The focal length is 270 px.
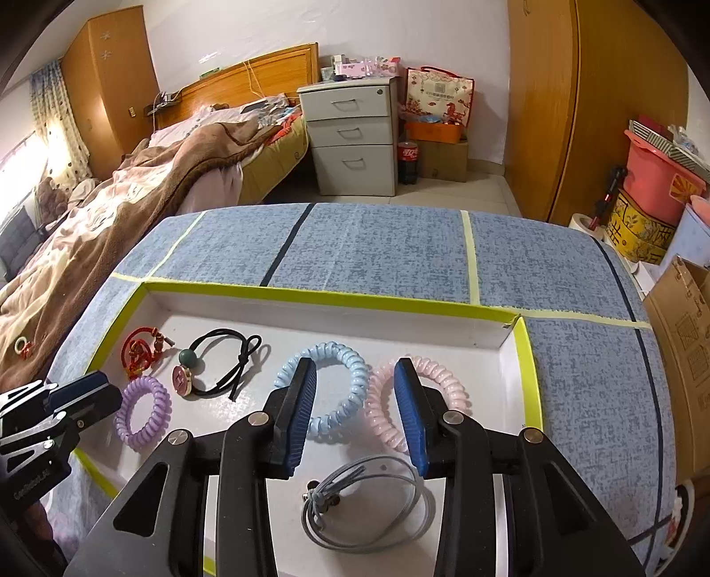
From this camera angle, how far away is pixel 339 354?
0.481 ft

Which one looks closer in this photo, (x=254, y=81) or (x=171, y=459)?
(x=171, y=459)

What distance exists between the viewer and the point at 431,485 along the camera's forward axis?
0.102 metres

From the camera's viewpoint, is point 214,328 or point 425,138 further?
point 425,138

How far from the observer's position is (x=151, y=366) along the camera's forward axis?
0.161 meters

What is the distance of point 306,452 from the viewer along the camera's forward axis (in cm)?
12.0

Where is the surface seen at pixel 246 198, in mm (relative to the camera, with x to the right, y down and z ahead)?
(-350, -328, 805)

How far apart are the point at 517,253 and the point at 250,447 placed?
224 millimetres

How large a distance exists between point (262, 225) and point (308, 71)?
144.0 cm

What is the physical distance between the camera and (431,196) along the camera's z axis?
4.001 ft

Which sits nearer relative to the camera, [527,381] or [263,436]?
[263,436]

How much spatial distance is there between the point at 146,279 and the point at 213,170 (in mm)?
574

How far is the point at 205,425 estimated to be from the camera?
131 mm

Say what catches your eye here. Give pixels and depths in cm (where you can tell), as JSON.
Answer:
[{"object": "red knotted charm", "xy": [142, 351], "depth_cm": 15.7}, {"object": "purple coil tie", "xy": [144, 413]}, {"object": "light blue coil tie", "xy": [337, 391]}, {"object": "pink coil tie", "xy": [439, 382]}, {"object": "grey cord tie", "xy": [368, 506]}, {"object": "blue cloth", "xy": [400, 249], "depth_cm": 21.0}]

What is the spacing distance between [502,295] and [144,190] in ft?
3.432

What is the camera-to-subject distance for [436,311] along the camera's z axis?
137mm

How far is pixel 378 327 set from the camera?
0.498 feet

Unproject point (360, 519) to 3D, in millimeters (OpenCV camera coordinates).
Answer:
(4, 101, 94)
